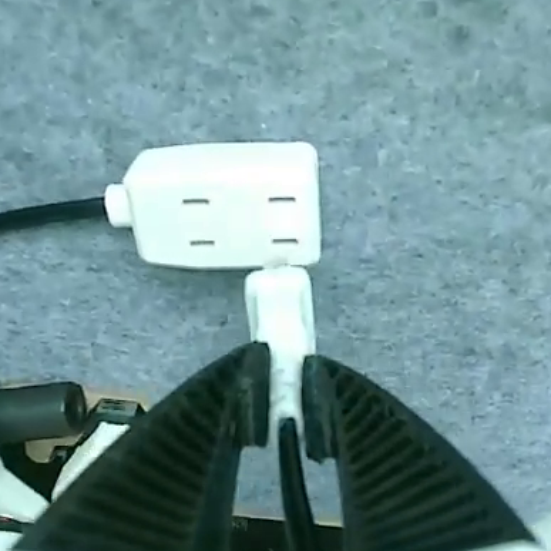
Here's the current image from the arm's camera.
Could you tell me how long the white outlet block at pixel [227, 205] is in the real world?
5.6 centimetres
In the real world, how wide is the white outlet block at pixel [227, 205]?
3.2 centimetres
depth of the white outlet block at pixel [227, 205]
16.1 centimetres
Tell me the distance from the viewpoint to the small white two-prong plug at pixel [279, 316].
14.2 centimetres
